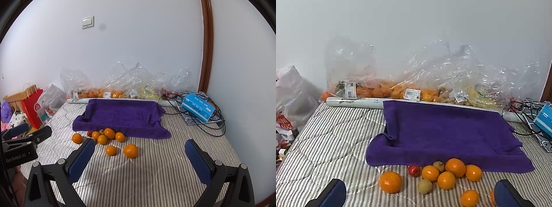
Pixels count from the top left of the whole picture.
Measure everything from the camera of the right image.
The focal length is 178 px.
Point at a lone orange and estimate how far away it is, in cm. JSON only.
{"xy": [390, 182], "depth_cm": 30.0}
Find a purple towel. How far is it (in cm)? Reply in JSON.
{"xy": [446, 136], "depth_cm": 45.8}
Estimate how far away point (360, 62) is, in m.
0.47
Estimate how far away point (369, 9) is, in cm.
49.2
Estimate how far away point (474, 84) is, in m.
0.59
